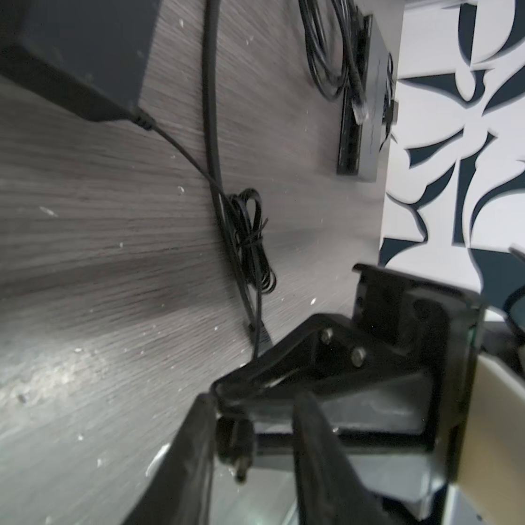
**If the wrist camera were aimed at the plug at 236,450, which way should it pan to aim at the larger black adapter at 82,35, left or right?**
left

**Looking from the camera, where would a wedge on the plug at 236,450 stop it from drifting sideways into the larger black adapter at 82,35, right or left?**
left

